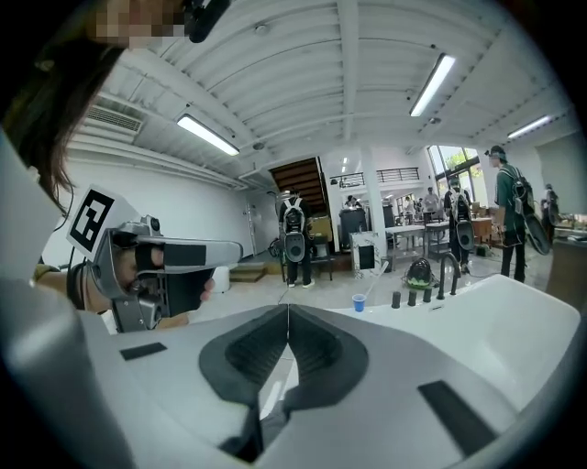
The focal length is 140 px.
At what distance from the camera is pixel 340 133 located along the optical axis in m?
2.324

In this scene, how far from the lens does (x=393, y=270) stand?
2.215 metres

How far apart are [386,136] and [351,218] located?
6.545 feet

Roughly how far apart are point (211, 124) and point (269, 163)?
148.1cm

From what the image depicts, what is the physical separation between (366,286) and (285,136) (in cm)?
302.0

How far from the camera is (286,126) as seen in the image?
203.7 centimetres

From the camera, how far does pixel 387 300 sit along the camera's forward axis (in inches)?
56.71

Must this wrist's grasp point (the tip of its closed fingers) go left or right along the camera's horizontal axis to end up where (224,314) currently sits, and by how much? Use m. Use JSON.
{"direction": "left", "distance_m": 0.943}

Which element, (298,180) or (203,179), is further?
(298,180)

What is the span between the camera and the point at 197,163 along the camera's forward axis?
2505mm

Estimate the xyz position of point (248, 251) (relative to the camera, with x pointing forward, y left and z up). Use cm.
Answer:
(426.0, 135.1, -47.8)

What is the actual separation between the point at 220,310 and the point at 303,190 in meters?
3.564

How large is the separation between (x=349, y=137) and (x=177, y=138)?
323.2 cm

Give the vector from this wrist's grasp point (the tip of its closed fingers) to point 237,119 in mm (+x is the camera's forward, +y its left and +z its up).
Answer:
(1509, 791, 1800)

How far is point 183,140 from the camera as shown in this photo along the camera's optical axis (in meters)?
1.695

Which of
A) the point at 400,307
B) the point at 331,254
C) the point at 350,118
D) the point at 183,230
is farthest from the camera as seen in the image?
the point at 331,254

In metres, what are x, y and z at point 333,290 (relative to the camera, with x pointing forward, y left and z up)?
(2.020, -0.666, -0.850)

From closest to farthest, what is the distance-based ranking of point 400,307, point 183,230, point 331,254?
point 400,307
point 183,230
point 331,254

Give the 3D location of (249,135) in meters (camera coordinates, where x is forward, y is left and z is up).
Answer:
(1.976, 0.687, 1.716)

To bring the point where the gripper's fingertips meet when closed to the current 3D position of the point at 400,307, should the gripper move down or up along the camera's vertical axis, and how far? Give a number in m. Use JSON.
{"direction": "down", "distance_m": 0.322}

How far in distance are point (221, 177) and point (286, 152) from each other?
1.559m

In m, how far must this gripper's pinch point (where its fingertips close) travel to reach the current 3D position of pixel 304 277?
2.286

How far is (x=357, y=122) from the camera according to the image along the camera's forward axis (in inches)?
77.14

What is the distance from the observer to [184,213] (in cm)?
230.6

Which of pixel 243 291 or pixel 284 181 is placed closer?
pixel 243 291

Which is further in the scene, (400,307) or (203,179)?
(203,179)

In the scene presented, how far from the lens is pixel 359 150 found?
96.94 inches
